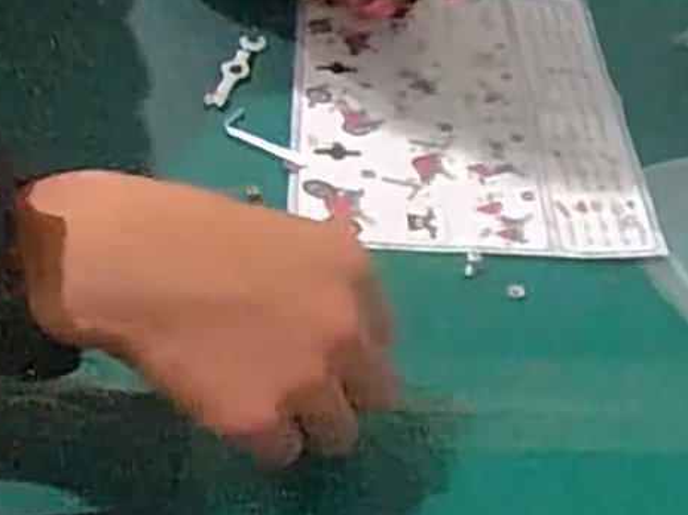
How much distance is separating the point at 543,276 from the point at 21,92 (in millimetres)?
272

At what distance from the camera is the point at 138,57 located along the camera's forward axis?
56.7cm

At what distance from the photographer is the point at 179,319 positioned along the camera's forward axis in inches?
12.66

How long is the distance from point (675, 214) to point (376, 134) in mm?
146

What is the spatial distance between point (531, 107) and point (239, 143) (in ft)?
0.49

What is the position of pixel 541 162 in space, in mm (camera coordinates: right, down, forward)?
(95, -46, 543)

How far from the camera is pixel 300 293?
33.7 cm

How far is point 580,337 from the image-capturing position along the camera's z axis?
0.47m

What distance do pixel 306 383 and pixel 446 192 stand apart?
0.21 meters

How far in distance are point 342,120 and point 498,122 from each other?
78 mm

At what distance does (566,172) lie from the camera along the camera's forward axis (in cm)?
54.0

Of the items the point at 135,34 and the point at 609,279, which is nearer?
the point at 609,279

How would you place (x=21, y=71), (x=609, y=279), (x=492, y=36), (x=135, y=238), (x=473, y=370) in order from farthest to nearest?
(x=492, y=36) → (x=21, y=71) → (x=609, y=279) → (x=473, y=370) → (x=135, y=238)

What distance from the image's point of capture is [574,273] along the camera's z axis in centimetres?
49.6

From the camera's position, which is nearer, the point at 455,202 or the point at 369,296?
the point at 369,296

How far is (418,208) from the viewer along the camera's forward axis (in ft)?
1.69

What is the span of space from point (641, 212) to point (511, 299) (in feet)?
0.28

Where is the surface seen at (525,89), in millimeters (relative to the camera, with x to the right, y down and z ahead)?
(93, -87, 580)

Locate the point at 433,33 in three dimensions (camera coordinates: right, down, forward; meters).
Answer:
(0.048, -0.123, 0.606)

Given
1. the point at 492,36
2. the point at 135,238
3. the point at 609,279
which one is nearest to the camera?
the point at 135,238

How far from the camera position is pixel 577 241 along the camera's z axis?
51.0 centimetres

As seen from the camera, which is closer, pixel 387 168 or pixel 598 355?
pixel 598 355

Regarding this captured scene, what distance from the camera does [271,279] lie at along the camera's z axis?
1.092ft
